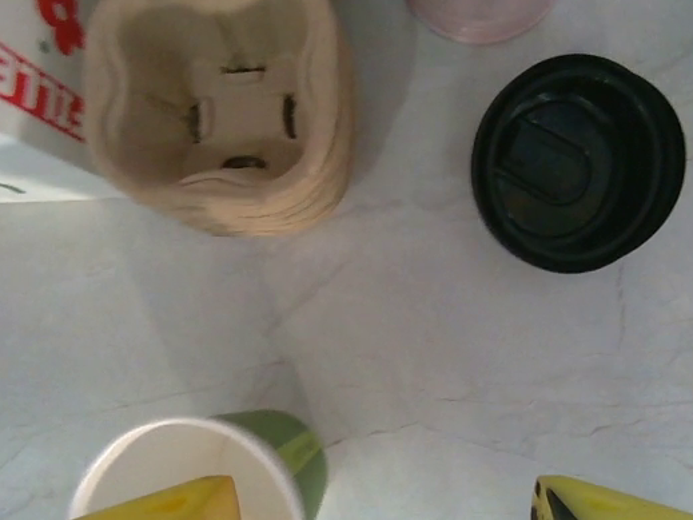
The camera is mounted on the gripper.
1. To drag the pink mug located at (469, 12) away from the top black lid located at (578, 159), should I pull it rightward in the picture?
No.
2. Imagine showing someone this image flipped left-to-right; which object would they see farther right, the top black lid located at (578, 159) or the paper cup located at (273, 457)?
The paper cup.
